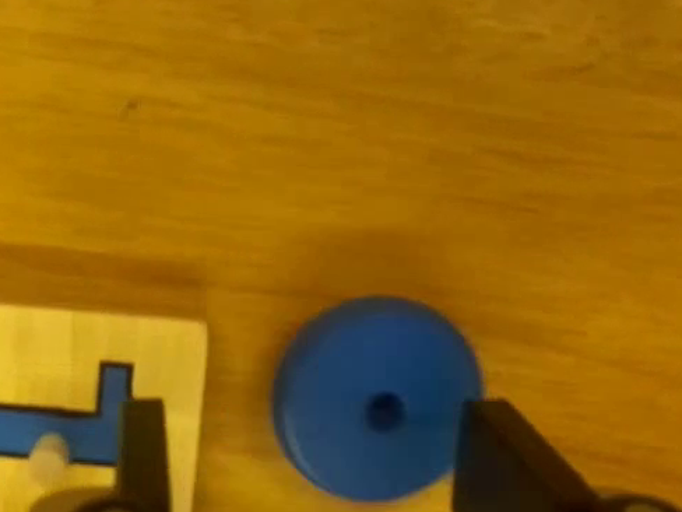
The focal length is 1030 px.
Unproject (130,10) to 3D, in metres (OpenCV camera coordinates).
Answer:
(-0.038, -0.044, 0.185)

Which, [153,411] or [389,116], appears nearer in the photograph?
[153,411]

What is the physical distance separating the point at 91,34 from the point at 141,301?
4.9 cm

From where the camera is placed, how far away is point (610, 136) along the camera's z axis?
7.97 inches

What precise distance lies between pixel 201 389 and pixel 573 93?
0.086m

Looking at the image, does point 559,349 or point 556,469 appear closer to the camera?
point 556,469

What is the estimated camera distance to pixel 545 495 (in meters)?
0.141

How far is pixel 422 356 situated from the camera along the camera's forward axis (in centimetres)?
19.0

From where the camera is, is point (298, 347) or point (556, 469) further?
point (298, 347)

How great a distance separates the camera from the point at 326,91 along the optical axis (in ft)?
0.631

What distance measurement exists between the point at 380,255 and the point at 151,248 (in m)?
0.043

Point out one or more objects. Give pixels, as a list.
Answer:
- thick round blue ring (344,395)

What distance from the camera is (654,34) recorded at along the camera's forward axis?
0.202 meters

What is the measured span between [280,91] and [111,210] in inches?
1.48

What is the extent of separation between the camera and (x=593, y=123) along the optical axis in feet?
0.662

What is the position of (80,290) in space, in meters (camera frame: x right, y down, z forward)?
(-0.048, 0.006, 0.187)

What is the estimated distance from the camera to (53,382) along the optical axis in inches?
7.22

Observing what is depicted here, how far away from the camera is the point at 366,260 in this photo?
197 millimetres
